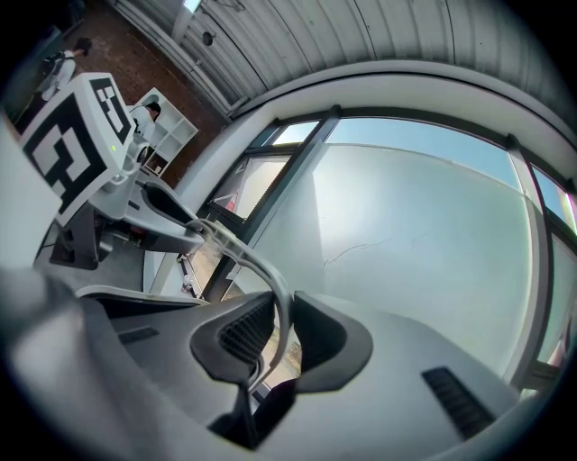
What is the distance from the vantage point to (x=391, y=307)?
16.24 inches

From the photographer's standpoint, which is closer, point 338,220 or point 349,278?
point 349,278

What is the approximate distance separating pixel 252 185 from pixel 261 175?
0.448 feet

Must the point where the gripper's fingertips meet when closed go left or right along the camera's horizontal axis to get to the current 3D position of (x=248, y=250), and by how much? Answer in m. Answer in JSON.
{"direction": "left", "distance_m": 0.027}

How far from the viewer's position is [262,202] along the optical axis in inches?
34.34

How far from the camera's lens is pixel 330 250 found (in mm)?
640

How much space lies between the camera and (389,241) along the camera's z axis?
0.527 m

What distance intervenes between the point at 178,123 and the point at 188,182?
1.121 metres

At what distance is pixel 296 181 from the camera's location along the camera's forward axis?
97.7 centimetres

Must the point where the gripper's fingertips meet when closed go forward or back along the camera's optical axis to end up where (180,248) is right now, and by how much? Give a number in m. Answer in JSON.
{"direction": "forward", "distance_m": 0.020}

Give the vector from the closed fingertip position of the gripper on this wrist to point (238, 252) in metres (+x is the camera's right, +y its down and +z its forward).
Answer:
(-0.037, -0.030, 0.008)

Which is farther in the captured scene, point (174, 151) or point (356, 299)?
point (174, 151)

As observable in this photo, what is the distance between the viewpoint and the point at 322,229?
71.3 centimetres

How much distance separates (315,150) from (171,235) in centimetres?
116.7

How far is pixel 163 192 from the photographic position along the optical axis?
12.1 cm

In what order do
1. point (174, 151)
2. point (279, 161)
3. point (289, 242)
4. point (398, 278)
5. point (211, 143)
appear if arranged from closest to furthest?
1. point (398, 278)
2. point (289, 242)
3. point (279, 161)
4. point (174, 151)
5. point (211, 143)

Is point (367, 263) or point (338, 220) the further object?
point (338, 220)

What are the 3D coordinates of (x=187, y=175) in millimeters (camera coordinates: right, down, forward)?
(-1509, -769, 1691)

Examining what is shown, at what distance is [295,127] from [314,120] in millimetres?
279

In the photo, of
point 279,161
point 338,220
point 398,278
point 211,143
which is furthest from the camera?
point 211,143

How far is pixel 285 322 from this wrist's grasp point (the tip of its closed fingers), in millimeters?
27

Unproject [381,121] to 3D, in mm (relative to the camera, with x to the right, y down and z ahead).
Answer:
(821, -927, 873)

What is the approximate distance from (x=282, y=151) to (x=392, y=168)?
91.3cm

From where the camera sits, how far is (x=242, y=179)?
1572 millimetres

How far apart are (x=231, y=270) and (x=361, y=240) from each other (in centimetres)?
76.8

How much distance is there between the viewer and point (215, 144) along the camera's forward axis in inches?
63.68

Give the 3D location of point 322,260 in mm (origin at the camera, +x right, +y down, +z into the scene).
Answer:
(165, 166, 637)
